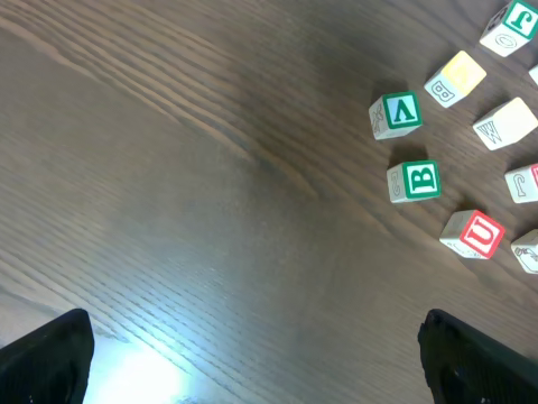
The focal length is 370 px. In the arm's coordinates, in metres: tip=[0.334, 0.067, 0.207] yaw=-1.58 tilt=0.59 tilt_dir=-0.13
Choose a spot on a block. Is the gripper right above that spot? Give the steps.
Block: pixel (458, 76)
Spot straight below the gripper: (232, 276)
Offset right in the picture ≈ 0.189 m
Offset up in the picture ≈ 0.168 m
Picture right, in the arm's axes = (cos(yaw), sin(yaw)) = (cos(-1.58), sin(-1.58)) = (-0.009, -1.000)
Picture up, in the arm's axes = (-sin(yaw), cos(yaw)) = (1.000, -0.009)
Move = offset right × picture right + offset up × picture up = 0.189 × (-0.009, -1.000) + 0.168 × (1.000, -0.009) = (0.166, -0.191) m
New position = tip + move = (0.334, 0.067) + (0.166, -0.191) = (0.500, -0.124) m
Length of the move = √(0.166² + (-0.191)²) = 0.253 m
Lined up (within 0.02 m)? 0.253 ≥ 0.02, so no
